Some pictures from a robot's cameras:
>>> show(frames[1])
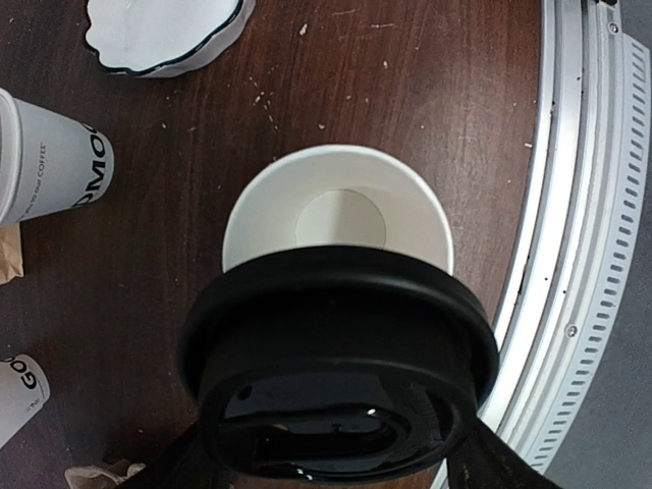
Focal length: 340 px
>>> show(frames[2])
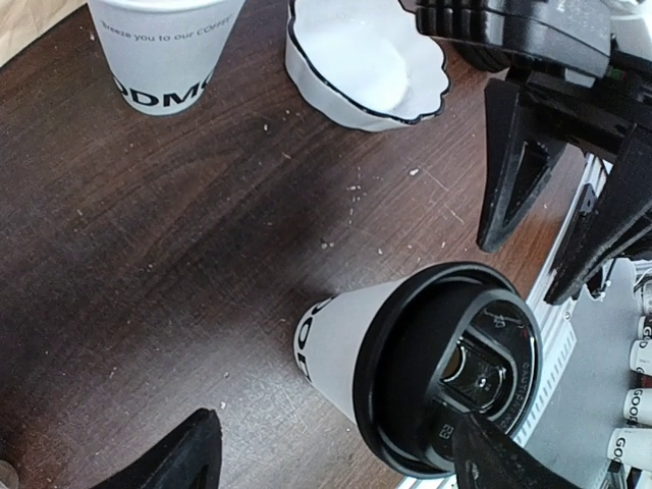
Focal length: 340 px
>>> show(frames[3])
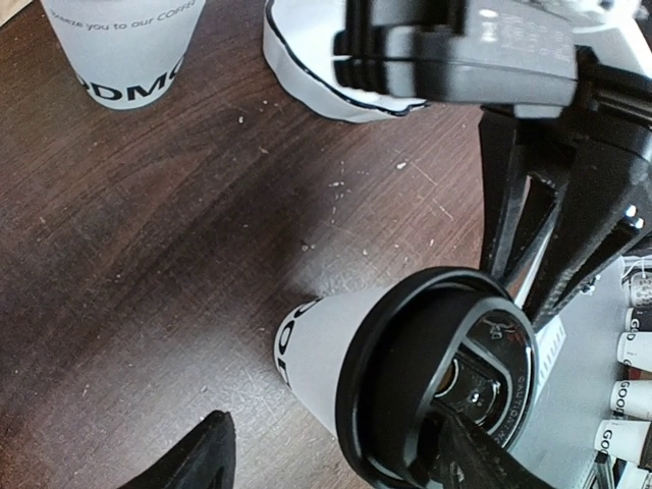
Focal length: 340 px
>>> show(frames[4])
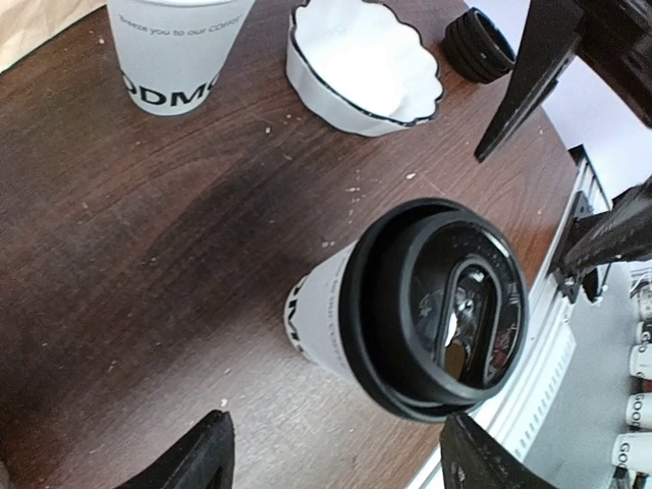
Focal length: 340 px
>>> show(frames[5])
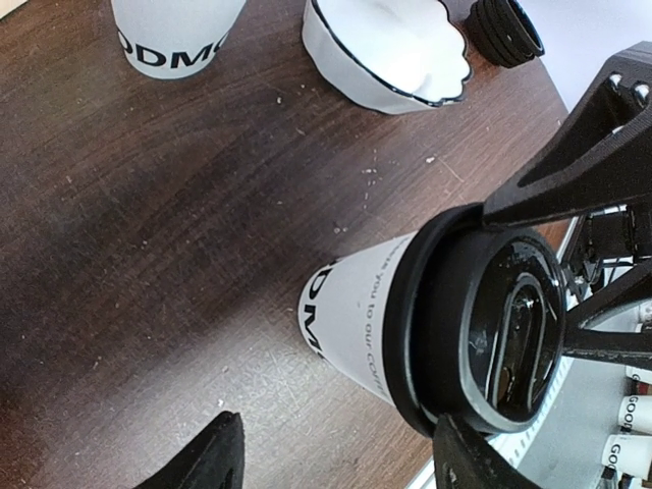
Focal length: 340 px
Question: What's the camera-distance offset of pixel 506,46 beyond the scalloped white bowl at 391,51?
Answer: about 0.050 m

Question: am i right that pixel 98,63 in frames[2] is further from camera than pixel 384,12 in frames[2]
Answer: no

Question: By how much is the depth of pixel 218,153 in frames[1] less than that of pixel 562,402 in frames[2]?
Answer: 0.117 m

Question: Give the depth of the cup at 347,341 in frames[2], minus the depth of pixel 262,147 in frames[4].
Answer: -0.089 m

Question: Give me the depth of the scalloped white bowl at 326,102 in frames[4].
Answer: about 0.222 m

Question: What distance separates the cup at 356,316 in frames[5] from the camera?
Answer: about 0.116 m

